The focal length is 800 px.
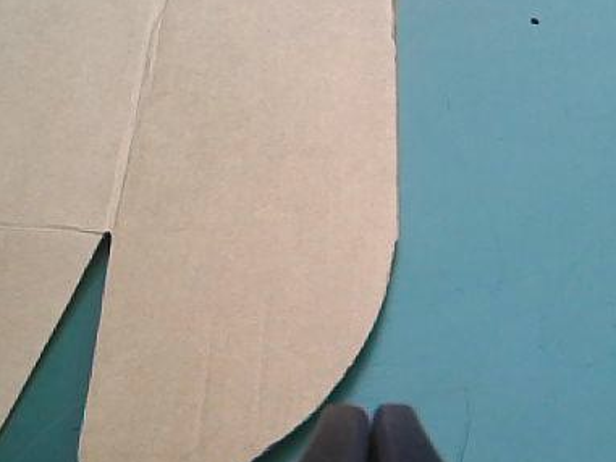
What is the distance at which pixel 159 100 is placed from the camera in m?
0.308

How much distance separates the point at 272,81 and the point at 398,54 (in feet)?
0.166

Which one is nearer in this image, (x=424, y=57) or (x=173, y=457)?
(x=173, y=457)

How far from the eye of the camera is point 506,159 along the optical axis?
28.6 cm

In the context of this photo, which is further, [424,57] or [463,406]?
[424,57]

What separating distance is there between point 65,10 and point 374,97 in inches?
5.20

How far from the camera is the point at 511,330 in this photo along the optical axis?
9.99 inches

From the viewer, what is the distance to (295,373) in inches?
9.85

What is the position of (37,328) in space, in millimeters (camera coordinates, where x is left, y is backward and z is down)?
(86, -263, 32)

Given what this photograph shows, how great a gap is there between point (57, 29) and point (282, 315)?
0.512 feet

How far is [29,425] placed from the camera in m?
0.249

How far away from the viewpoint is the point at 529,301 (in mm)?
258

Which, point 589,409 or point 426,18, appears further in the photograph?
point 426,18

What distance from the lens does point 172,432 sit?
0.244 m

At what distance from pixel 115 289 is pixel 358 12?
149 mm

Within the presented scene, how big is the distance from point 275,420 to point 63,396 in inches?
2.62

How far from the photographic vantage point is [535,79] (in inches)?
11.98

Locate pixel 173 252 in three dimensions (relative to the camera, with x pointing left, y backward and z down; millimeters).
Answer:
(45, -274, 7)

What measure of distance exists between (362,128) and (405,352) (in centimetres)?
8.9

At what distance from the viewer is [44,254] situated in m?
0.276

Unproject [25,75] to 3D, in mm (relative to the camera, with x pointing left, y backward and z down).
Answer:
(107, -316, -59)
